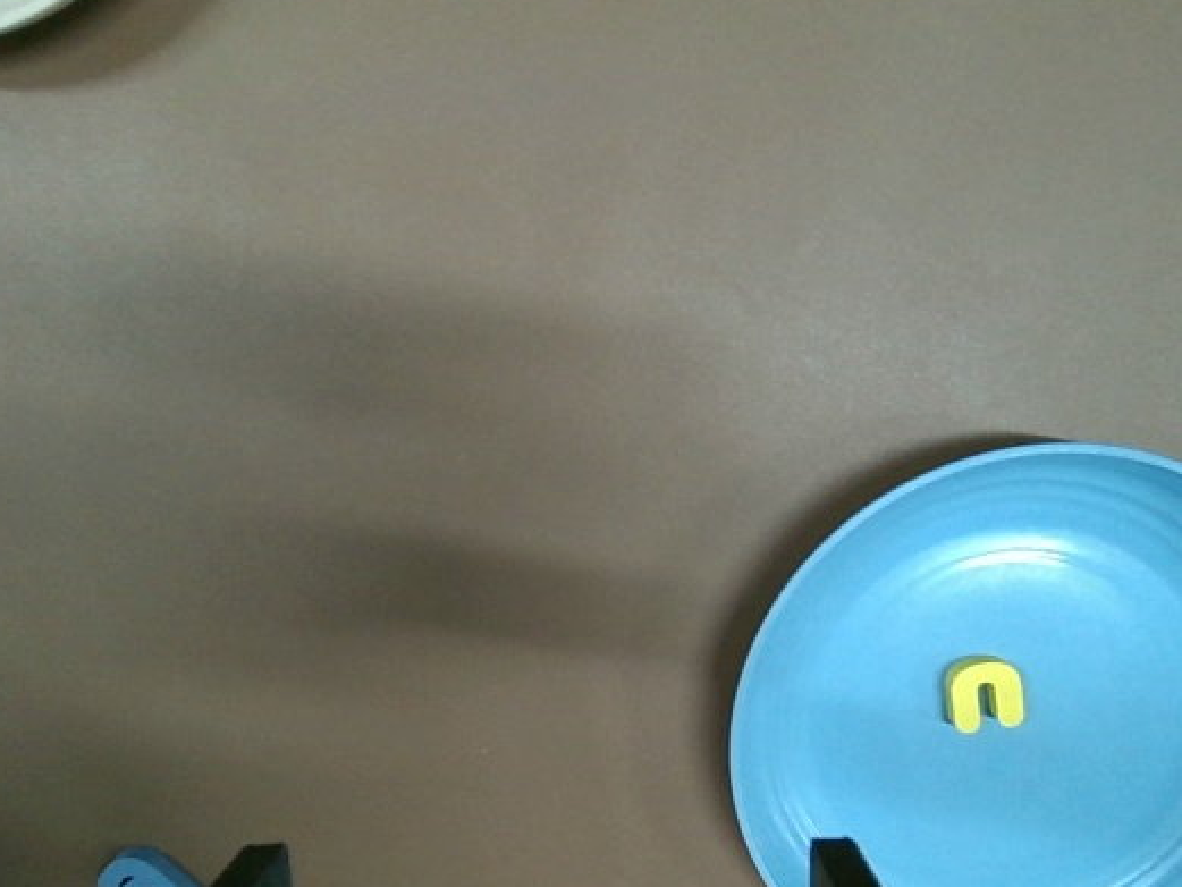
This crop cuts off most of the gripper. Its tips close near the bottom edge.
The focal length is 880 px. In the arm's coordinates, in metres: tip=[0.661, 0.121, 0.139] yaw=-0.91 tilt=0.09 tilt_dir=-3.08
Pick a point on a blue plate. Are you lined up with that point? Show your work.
Blue plate: pixel (1101, 840)
Going straight down, the gripper lands at: (595, 627)
Error right in the image: about 0.176 m
Error up in the image: about -0.078 m
Image right, in the arm's axes = (cos(yaw), sin(yaw)) = (cos(-0.91), sin(-0.91)) = (0.614, -0.790)
Image up, in the arm's axes = (-sin(yaw), cos(yaw)) = (0.790, 0.614)
Move = error right * image right + error up * image up = 0.176 * (0.614, -0.790) + (-0.078) * (0.790, 0.614) = (0.046, -0.187) m
Goal = tip + move = (0.661, 0.121) + (0.046, -0.187) = (0.707, -0.066) m
Distance to move = sqrt(0.046^2 + (-0.187)^2) = 0.193 m
Lined up (within 0.02 m)? 0.193 >= 0.02, so no
